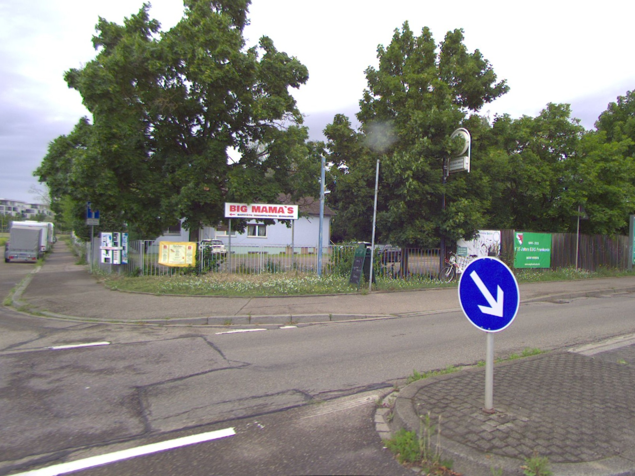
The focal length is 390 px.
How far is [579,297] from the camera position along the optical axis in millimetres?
10852

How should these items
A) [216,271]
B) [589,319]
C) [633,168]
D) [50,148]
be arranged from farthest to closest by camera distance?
[633,168], [50,148], [216,271], [589,319]

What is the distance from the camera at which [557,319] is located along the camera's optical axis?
7.45 m

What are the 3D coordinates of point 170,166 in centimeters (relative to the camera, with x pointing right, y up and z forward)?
(-519, 244, 1422)

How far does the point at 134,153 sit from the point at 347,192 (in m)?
8.16

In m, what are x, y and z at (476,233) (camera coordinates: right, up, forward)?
(6.42, 0.17, 15.41)

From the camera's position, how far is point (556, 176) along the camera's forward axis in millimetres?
18216

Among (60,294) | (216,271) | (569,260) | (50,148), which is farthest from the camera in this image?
(569,260)

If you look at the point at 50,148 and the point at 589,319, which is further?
the point at 50,148

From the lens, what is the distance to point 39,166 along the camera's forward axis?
14.0 metres

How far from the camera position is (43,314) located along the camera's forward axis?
7864 millimetres

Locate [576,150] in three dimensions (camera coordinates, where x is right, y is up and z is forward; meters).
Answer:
(12.13, 3.91, 17.66)

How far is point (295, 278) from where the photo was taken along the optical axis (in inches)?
438

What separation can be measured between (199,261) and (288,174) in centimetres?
427

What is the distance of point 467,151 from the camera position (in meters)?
13.1

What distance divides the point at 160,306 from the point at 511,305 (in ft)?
24.1

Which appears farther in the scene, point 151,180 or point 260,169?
point 260,169

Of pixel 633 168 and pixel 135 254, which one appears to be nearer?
pixel 135 254

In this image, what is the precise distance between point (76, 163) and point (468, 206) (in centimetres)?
1260

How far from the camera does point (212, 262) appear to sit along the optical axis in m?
13.9

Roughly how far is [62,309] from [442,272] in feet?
35.0

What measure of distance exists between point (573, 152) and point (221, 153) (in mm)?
18303

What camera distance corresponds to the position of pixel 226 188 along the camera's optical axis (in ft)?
46.6
